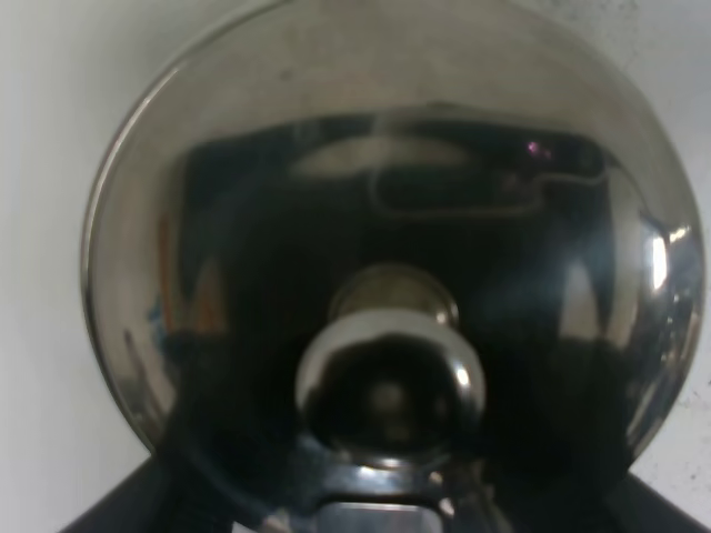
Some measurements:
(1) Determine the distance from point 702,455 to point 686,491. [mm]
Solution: 10 mm
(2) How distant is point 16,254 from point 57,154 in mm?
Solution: 27 mm
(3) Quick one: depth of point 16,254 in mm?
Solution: 165 mm
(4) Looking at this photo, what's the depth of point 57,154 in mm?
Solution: 159 mm
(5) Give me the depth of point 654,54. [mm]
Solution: 144 mm
